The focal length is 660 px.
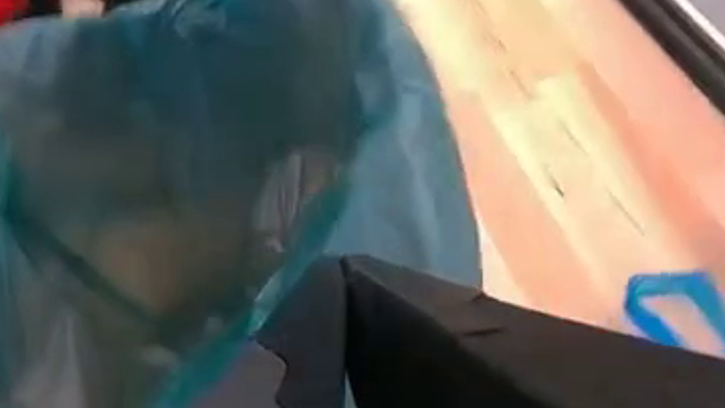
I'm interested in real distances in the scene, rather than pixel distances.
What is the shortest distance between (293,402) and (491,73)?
1.596 feet

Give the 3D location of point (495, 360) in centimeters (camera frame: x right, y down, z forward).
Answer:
(1.1, 1.3, 5.9)

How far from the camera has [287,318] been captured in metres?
0.08

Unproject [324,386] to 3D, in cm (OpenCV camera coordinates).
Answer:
(-0.4, 1.8, 6.7)

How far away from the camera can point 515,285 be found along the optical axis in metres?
0.43

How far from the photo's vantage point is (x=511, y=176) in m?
0.48

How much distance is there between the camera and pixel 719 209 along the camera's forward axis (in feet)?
1.48

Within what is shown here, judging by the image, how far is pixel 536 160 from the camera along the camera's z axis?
48.0 cm

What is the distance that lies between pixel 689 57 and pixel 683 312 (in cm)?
19.7

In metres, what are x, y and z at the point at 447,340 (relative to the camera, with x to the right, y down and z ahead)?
(0.008, 0.013, 0.067)

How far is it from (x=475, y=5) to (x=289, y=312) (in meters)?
0.52

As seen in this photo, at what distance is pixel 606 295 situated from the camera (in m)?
0.43

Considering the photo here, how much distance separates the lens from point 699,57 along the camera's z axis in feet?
1.63

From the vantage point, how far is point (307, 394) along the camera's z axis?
0.07 m

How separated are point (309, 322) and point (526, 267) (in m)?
0.38

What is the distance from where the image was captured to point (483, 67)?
1.723ft

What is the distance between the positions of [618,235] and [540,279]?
60 mm

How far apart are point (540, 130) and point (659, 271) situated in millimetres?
125
